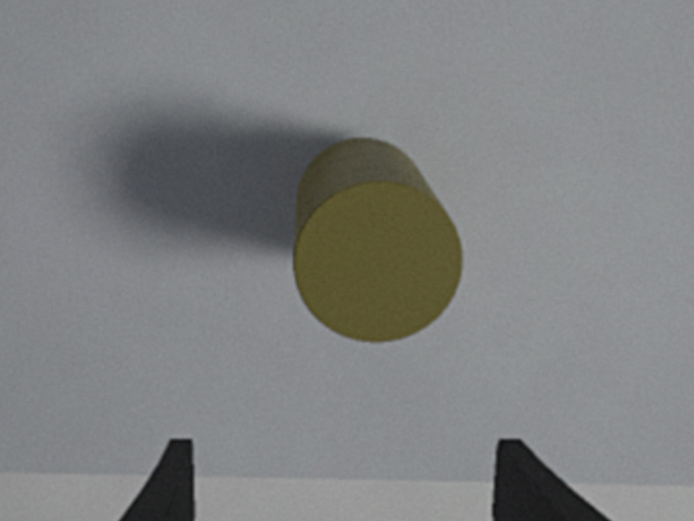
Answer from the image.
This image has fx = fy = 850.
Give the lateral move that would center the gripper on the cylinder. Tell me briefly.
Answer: Best guess: 0.015 meters to the right.
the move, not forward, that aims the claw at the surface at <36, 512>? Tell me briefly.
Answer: About 0.111 meters to the left and 0.126 meters down.
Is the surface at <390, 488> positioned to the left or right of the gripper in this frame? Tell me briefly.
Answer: Right.
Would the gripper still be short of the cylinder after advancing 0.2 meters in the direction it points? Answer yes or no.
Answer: no
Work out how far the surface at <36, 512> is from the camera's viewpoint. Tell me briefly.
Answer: Somewhere near 0.350 meters.
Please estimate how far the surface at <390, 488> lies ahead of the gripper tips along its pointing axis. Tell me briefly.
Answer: 0.184 meters.
